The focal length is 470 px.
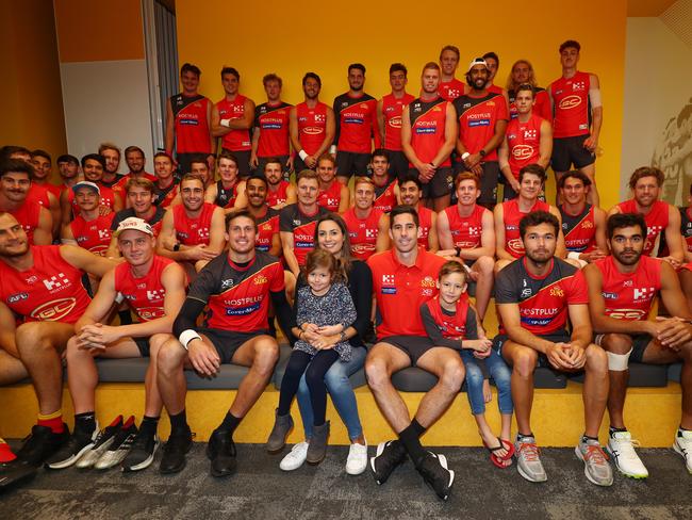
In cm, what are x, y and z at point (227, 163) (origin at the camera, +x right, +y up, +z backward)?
(-116, 94, -460)

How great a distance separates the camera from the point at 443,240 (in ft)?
12.9

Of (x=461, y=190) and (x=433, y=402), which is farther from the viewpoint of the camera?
(x=461, y=190)

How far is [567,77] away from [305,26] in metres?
3.24

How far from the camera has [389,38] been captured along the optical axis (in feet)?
19.6

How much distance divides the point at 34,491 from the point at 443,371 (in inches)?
83.3

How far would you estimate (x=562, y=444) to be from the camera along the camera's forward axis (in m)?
2.66

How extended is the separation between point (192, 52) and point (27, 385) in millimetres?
4747

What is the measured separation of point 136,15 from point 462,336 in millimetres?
6111

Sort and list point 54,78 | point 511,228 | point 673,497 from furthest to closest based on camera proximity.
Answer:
point 54,78 → point 511,228 → point 673,497

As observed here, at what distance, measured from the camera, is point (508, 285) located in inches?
106

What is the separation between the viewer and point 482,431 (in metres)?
2.52

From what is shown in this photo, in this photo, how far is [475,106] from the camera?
4820mm

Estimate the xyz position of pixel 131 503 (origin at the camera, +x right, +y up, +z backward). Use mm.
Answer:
(-1001, -1135, -2203)

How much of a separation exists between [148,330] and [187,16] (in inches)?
197

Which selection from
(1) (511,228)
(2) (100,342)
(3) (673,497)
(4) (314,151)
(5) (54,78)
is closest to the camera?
(3) (673,497)

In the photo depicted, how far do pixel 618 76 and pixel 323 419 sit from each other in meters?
5.76

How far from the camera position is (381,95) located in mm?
6090

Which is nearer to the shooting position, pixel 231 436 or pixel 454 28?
pixel 231 436

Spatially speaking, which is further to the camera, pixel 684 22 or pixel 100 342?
pixel 684 22

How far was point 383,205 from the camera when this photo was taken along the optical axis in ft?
15.8

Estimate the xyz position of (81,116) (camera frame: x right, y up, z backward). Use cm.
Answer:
(-365, 197, -651)

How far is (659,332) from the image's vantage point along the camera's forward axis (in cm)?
252
